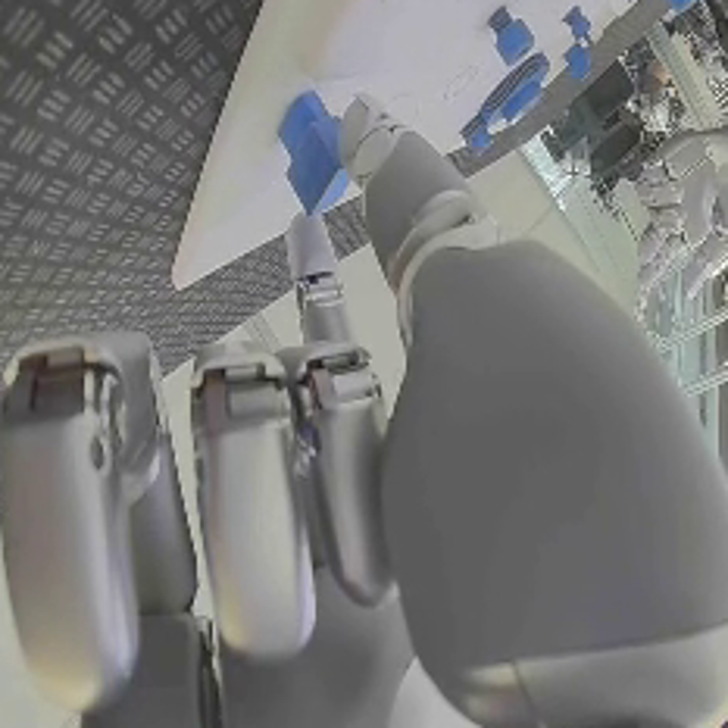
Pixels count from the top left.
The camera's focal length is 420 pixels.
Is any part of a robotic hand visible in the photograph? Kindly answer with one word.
Yes
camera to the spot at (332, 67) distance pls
10.8 cm
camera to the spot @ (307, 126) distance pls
12.0 cm
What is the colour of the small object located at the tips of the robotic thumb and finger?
The object at the fingertips is blue.
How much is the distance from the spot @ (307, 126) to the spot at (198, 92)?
3.4 cm
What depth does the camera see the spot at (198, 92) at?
10.0 cm
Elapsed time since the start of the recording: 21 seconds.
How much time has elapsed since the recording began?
A total of 21 seconds has elapsed since the recording began.
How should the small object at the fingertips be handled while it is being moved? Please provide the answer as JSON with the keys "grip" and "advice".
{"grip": "fingertip pinch", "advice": "Maintain gentle, steady pressure from opposite sides and move slowly so that the object does not slip or rotate."}
